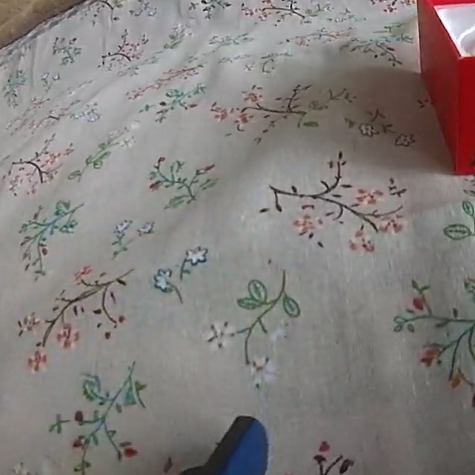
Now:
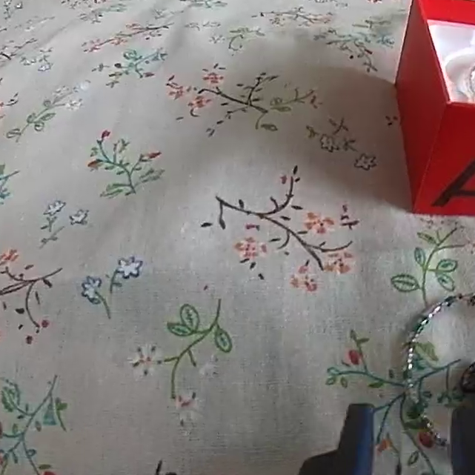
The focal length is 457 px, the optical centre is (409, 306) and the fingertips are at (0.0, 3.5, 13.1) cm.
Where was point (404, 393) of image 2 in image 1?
[470, 329]
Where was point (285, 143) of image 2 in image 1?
[328, 135]
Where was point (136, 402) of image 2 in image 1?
[213, 372]
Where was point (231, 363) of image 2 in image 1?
[301, 325]
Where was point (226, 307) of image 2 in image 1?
[291, 276]
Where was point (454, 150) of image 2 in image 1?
out of view
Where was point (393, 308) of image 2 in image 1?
[449, 255]
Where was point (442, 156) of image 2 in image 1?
[468, 112]
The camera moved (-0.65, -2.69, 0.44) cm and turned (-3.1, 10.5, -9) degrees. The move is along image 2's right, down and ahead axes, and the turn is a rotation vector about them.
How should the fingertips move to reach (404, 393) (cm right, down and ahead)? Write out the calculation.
Match in image 1: (470, 329)
Lens distortion: small
With the camera's turn undone = (470, 329) rotated by (3.1, -10.5, 9) degrees = (384, 307)
Shift in y = 307 - 393 = -86 px
Pixels from centre = 307 - 306 = 1 px
Depth = (focal length * move down - pixels from centre * move ahead) / shift = (457 * (-2.69) - 1 * 0.44) / (-86) = (-1229.33 - 0.44) / (-86) = -1229.77 / (-86) = 14.3 cm
Right of the camera = (x - centre x) * depth / focal length = (404 - 409) * 14.3 / 457 = -0.2 cm
Down from the camera = (y - centre y) * depth / focal length = (393 - 306) * 14.3 / 457 = 2.7 cm
Offset = (right, down, depth) - fingertips = (-0.2, 2.7, 14.3) - (0.0, 3.5, 13.1) = (-0.2, -0.8, 1.2) cm
Between the fingers? maybe
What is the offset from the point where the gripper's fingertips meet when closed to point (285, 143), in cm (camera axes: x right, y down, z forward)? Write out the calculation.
Match in image 1: (328, 135)
Lens distortion: large, but it has little effect on this depth
With the camera's turn undone = (328, 135) rotated by (3.1, -10.5, 9) degrees = (268, 79)
Shift in y = 79 - 143 = -64 px
Pixels from centre = 79 - 306 = -227 px
Depth = (focal length * move down - pixels from centre * move ahead) / shift = (457 * (-2.69) - (-227) * 0.44) / (-64) = (-1229.33 - (-99.88)) / (-64) = -1129.45 / (-64) = 17.6 cm
Right of the camera: about -5.1 cm
Down from the camera: about -6.8 cm
Offset = (right, down, depth) - fingertips = (-5.1, -6.8, 17.6) - (0.0, 3.5, 13.1) = (-5.1, -10.3, 4.5) cm
Between the fingers? no
